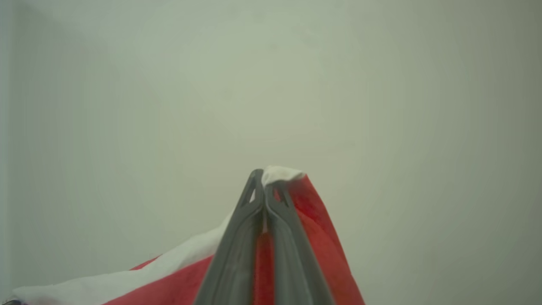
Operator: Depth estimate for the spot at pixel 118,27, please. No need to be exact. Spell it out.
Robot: forty-five centimetres
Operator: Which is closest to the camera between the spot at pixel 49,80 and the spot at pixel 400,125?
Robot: the spot at pixel 400,125
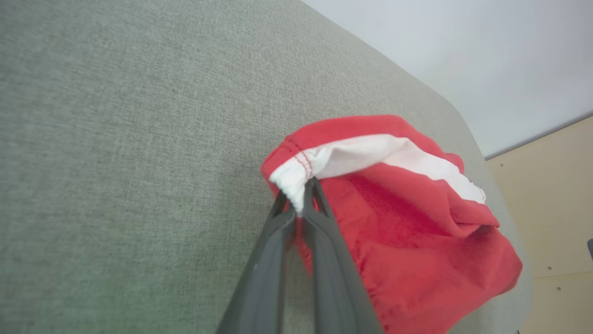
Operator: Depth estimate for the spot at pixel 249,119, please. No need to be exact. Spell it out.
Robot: sixteen centimetres
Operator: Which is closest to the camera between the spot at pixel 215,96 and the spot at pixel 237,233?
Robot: the spot at pixel 237,233
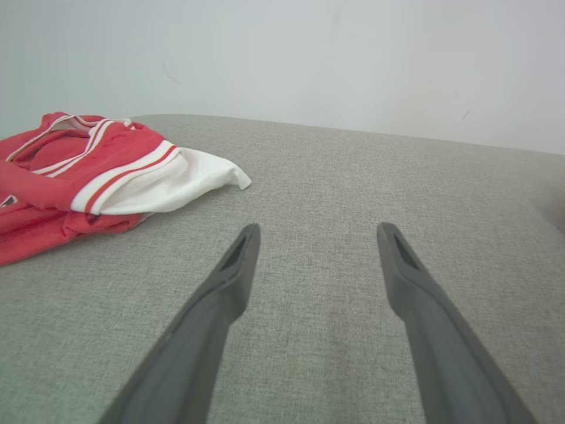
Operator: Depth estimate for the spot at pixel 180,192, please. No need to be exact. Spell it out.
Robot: twenty-four centimetres
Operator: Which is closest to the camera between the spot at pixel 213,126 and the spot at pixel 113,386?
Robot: the spot at pixel 113,386
